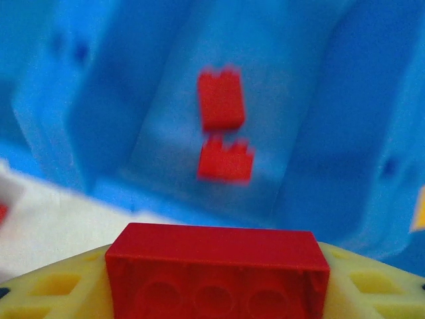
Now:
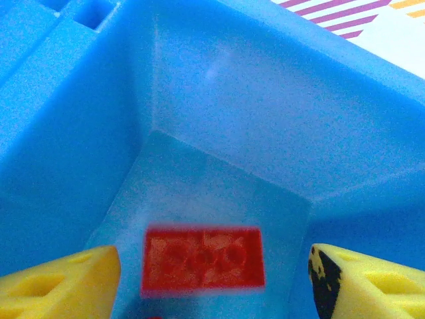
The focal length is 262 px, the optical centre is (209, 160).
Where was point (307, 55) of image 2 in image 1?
out of view
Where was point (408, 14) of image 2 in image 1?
out of view
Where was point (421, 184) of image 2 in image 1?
out of view
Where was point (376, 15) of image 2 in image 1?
out of view
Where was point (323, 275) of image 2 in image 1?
on the gripper
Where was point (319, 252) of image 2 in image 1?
on the gripper
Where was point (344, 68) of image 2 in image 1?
out of view
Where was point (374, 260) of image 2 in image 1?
on the gripper
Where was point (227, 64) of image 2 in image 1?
out of view
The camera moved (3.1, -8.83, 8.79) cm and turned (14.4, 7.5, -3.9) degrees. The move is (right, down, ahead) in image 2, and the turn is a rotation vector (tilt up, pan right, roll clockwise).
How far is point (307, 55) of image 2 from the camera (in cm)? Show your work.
Match in image 1: out of view, so can't triangulate
Depth: about 8.6 cm
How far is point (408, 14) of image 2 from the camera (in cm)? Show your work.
Match in image 1: out of view, so can't triangulate
Depth: about 16.0 cm
